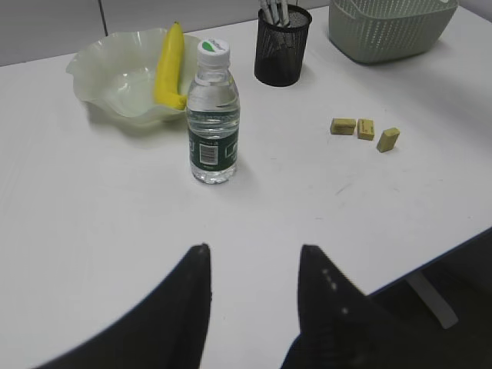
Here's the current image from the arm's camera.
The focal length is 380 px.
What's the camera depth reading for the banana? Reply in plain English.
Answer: The banana lies at roughly 51.7cm from the camera.
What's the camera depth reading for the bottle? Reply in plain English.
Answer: The bottle lies at roughly 38.5cm from the camera.
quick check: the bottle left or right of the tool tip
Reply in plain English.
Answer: With the gripper as reference, the bottle sits to the left.
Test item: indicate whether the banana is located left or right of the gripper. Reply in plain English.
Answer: The banana lies to the gripper's left.
